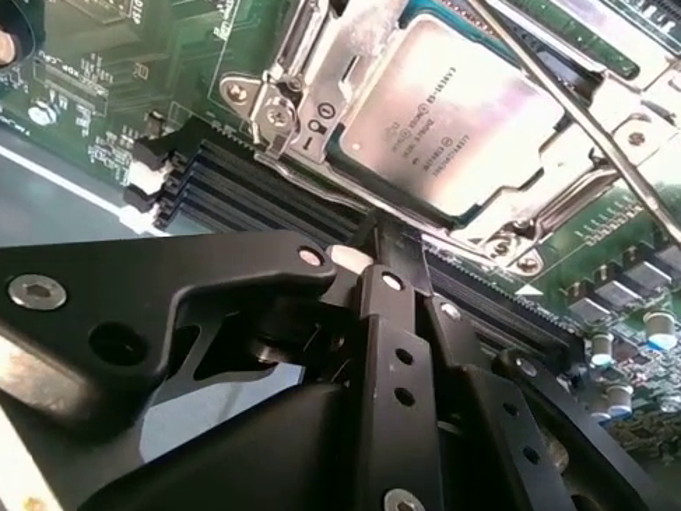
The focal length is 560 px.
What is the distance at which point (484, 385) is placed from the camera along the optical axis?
94 mm

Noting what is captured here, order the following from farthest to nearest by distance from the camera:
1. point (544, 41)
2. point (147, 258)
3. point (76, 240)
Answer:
point (76, 240), point (544, 41), point (147, 258)

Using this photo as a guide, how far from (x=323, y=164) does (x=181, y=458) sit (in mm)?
98

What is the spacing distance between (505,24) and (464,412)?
0.074 metres

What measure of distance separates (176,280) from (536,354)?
0.137 meters

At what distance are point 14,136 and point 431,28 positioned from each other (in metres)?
0.143

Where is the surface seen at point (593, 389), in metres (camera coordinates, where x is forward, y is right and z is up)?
(0.195, 0.092, -0.049)

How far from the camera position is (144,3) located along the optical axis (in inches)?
5.28

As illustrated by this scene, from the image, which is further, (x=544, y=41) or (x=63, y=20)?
(x=63, y=20)

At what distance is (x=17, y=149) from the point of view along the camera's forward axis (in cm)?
18.2

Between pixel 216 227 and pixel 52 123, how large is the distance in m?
0.058

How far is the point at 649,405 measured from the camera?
194 mm

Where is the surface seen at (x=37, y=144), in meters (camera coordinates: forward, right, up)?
(0.185, -0.099, 0.036)

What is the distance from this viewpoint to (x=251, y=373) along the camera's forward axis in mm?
111

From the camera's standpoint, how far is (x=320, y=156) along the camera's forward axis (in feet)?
0.471

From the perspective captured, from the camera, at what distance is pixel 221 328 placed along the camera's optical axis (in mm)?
105

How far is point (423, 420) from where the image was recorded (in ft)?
0.260

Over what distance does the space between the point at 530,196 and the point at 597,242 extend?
28 millimetres

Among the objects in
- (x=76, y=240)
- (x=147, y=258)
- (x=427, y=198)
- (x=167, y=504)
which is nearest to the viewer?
(x=167, y=504)

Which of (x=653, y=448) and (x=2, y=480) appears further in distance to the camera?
(x=653, y=448)

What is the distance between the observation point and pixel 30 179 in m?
0.180

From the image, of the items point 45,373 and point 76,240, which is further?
point 76,240

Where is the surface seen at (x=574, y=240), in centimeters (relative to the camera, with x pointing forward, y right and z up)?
(14.8, 6.4, 0.4)
